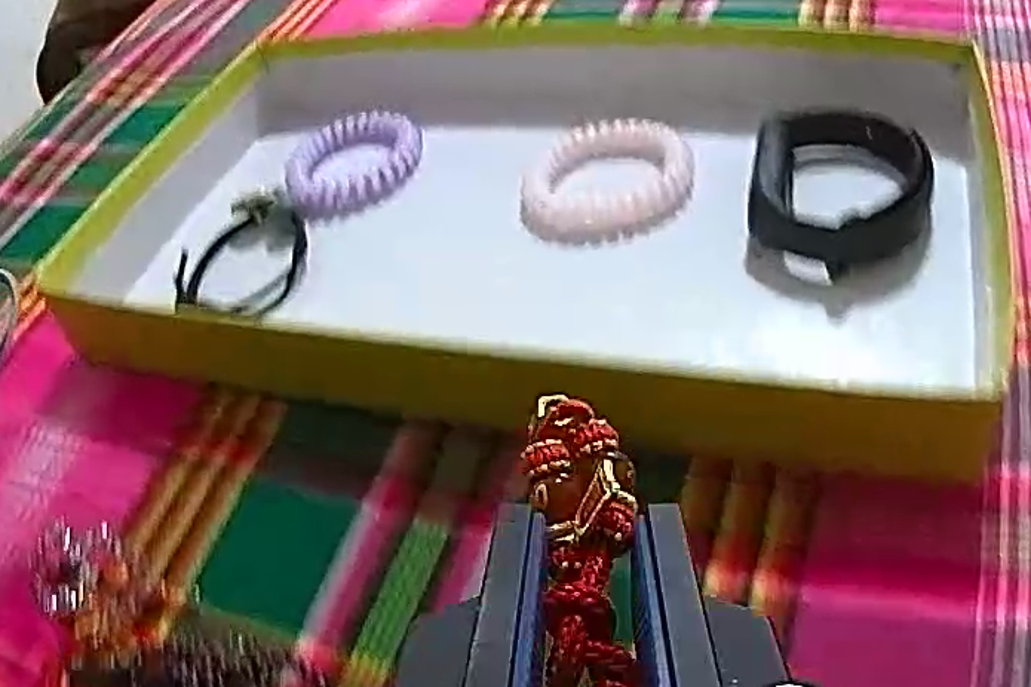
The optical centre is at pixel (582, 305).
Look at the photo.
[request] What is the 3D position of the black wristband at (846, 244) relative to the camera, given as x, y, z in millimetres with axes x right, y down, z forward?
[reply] (72, -17, 238)
